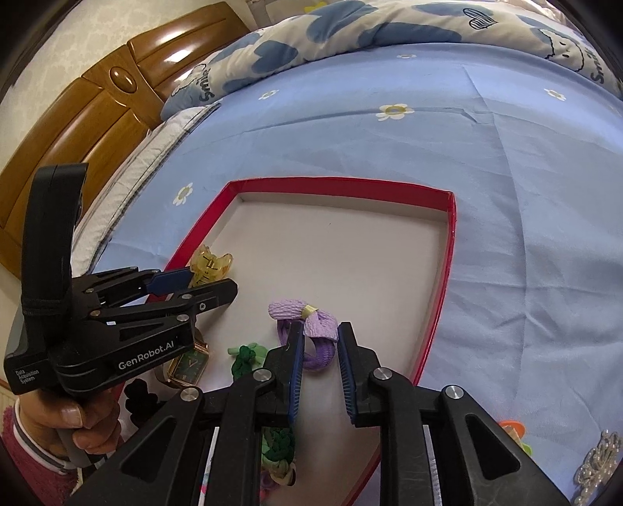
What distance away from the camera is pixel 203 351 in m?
0.150

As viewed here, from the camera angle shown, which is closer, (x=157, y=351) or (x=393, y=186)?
(x=157, y=351)

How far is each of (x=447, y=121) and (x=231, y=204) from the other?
0.820ft

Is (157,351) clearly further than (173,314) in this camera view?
No

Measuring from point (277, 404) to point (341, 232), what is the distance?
0.128 meters

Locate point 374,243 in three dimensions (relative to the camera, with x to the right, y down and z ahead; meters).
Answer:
(0.039, -0.016, 0.157)

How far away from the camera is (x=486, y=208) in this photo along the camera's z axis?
136 mm

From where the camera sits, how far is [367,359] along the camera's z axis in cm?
9.2

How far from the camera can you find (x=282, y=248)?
7.25 inches

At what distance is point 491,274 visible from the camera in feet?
0.383

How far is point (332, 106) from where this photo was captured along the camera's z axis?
0.288m

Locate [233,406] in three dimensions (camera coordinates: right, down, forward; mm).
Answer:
(-26, 43, 63)

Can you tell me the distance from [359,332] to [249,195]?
0.174 meters

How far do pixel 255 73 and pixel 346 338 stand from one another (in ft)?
2.573

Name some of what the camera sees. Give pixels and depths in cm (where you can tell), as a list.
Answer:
- clip (208, 264): 17.5 cm
- hair tie (312, 326)
- beaded brooch (597, 462)

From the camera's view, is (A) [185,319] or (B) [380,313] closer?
(A) [185,319]

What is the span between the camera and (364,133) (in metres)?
0.226

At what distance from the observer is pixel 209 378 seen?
0.147 metres
